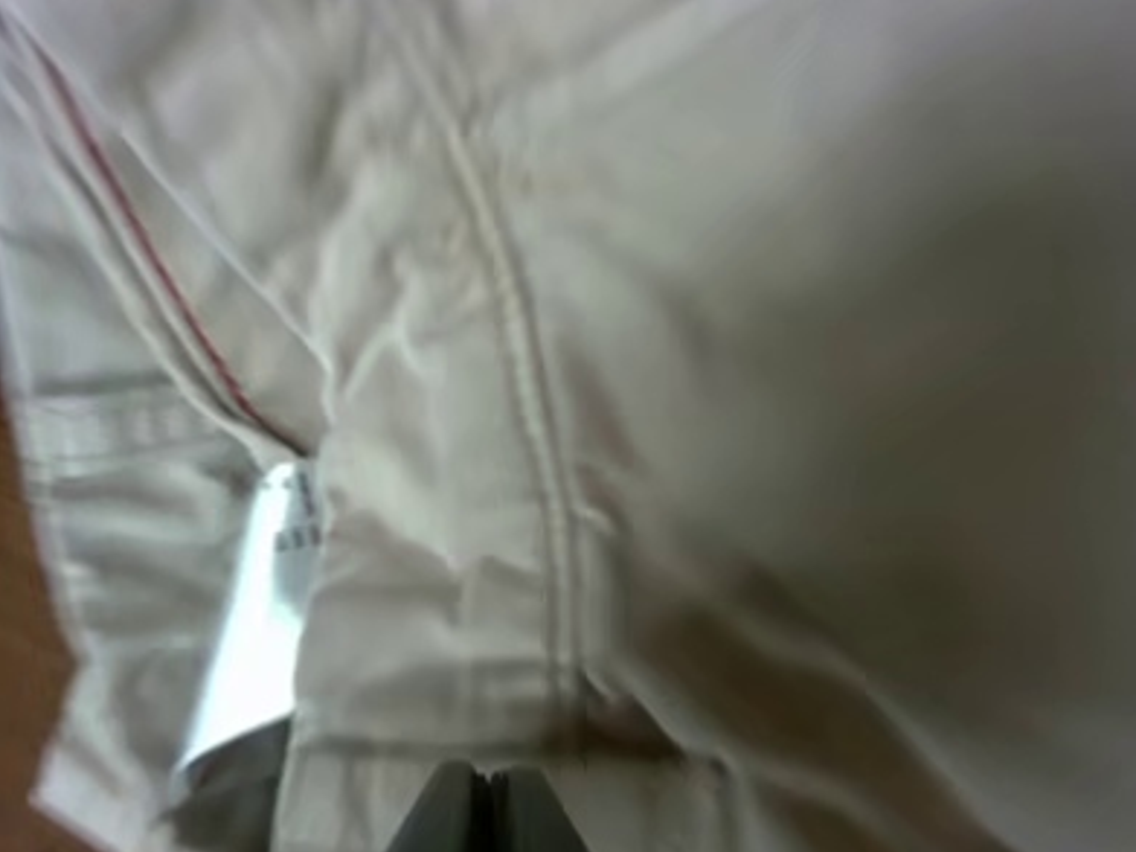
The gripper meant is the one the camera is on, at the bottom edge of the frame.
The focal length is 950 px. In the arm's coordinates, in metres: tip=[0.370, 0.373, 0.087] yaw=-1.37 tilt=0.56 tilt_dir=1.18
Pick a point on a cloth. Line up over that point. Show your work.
Cloth: at (800, 298)
Where the gripper would land: (724, 598)
Gap right in the image ~ 0.011 m
Gap up in the image ~ 0.056 m
Image right, in the arm's axes = (cos(yaw), sin(yaw)) = (cos(-1.37), sin(-1.37)) = (0.199, -0.980)
Image up, in the arm's axes = (-sin(yaw), cos(yaw)) = (0.980, 0.199)
Move = gap right * image right + gap up * image up = 0.011 * (0.199, -0.980) + 0.056 * (0.980, 0.199) = (0.057, 0.000) m
Goal = tip + move = (0.370, 0.373) + (0.057, 0.000) = (0.427, 0.373) m
Distance to move = sqrt(0.057**2 + 0.000**2) = 0.057 m
Already lined up (within 0.02 m)? 0.057 >= 0.02, so no
